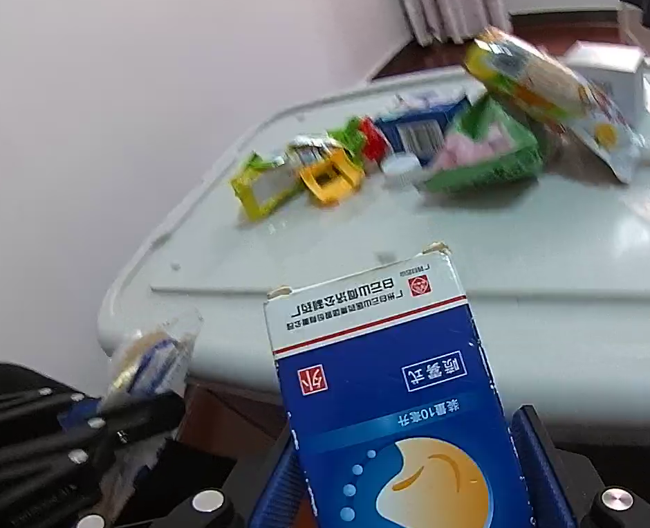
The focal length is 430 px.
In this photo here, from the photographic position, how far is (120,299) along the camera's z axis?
0.416 metres

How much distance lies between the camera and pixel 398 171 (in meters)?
0.335

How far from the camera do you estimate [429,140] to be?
0.332 metres

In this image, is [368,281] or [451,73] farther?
[451,73]

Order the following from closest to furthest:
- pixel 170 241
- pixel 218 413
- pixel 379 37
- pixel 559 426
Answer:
pixel 559 426 → pixel 170 241 → pixel 218 413 → pixel 379 37

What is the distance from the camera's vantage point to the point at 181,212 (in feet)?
1.631

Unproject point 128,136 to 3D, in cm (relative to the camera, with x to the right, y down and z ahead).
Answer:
(-37.2, -23.9, 70.8)

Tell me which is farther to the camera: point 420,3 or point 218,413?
point 420,3

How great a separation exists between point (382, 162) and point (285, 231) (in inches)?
4.29

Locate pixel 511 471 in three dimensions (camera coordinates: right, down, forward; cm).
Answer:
(4.0, 4.5, 7.9)

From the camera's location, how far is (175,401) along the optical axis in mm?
184

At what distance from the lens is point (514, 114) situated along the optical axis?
0.258 meters

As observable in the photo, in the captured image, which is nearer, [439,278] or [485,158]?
[439,278]

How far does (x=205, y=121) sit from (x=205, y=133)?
28mm

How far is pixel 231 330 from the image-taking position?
294mm

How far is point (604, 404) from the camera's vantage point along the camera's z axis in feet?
0.485

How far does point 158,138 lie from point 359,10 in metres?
1.108

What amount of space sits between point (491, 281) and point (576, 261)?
2.04 inches

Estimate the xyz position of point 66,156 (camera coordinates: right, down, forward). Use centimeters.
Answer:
(-44.0, -18.7, 60.2)

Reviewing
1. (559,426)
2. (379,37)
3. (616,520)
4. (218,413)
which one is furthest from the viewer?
(379,37)

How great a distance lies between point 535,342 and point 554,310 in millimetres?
23

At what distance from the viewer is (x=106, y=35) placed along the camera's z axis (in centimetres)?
63.3

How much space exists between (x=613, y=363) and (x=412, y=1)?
2.110m
